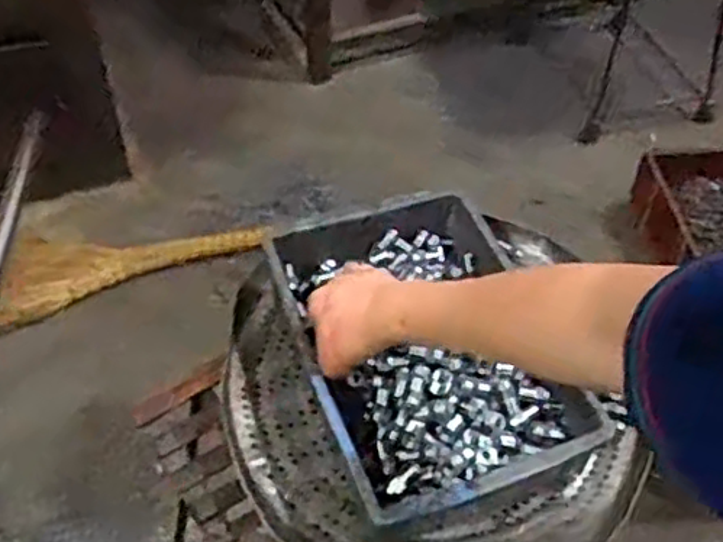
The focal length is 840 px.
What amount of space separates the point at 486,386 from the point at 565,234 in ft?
4.04

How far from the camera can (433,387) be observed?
0.68 meters

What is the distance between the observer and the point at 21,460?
145.3cm

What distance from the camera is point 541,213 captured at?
1.85m

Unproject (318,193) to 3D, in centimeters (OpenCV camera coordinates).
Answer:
(-9.6, -17.5, 189.1)

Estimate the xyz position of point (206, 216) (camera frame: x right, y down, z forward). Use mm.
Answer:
(-351, -124, 1921)

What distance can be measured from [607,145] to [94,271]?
1276mm

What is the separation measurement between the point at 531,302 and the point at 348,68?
195.5cm

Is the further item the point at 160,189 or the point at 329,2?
the point at 329,2

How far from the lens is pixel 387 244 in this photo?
2.615 ft

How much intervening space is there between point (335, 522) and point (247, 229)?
120.8 cm

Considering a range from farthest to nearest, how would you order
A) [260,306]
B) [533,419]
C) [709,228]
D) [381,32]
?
[381,32], [709,228], [260,306], [533,419]

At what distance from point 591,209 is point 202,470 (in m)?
1.34

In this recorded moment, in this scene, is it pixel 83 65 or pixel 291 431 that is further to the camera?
pixel 83 65

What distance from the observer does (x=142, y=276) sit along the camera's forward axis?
67.81 inches

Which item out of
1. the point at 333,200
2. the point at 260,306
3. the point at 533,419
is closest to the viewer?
the point at 533,419

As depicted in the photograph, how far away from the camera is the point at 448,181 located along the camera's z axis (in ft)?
5.93

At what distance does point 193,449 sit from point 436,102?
1.56 meters

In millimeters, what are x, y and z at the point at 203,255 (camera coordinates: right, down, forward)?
(-330, -32, 1774)

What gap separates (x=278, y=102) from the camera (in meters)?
2.02

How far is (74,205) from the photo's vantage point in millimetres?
1878

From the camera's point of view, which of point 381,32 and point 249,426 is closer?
point 249,426

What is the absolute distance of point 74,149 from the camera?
1832mm
